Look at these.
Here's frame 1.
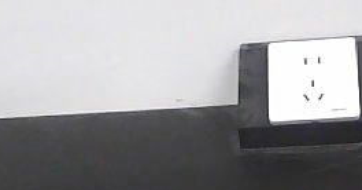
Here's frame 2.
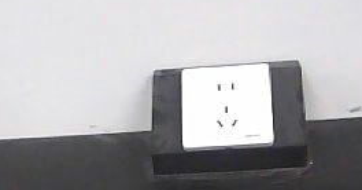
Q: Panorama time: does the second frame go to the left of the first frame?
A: no
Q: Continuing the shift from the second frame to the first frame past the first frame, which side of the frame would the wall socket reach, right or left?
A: right
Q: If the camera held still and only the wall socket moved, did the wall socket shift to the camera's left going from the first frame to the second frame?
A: yes
